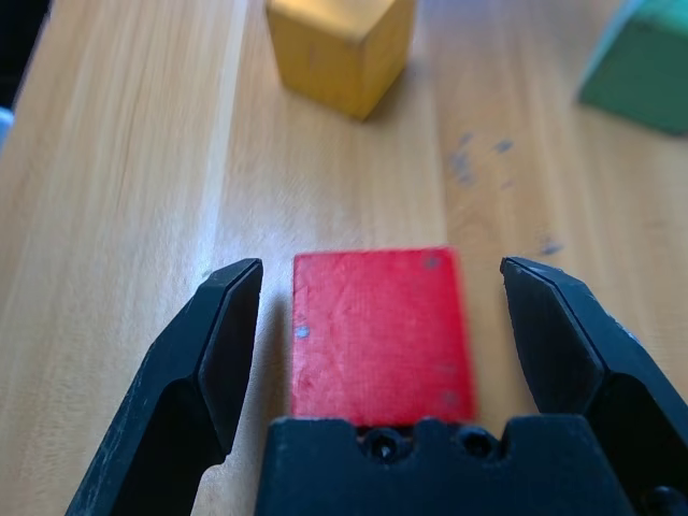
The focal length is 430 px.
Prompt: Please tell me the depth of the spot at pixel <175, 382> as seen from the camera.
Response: about 7.8 cm

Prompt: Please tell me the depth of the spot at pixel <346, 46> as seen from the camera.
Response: about 14.0 cm

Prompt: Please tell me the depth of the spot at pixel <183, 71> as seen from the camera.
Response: about 17.8 cm

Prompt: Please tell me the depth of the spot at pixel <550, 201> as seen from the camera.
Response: about 15.1 cm

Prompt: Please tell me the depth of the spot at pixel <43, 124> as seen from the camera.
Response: about 16.8 cm

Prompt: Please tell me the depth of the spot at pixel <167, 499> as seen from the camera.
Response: about 7.5 cm

